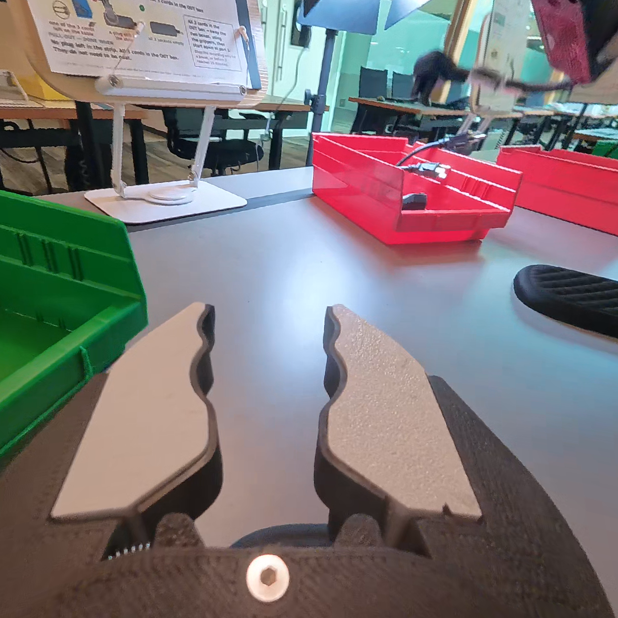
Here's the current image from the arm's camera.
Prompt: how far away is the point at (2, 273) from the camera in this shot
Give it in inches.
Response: about 10.5 inches

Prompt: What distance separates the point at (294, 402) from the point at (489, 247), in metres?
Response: about 0.477 metres

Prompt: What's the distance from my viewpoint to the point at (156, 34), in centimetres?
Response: about 45.8 centimetres

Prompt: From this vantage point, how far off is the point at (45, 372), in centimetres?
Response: about 17.5 centimetres

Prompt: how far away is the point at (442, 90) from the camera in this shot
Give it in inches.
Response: about 194.4 inches

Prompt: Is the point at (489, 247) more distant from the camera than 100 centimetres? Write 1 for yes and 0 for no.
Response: 0

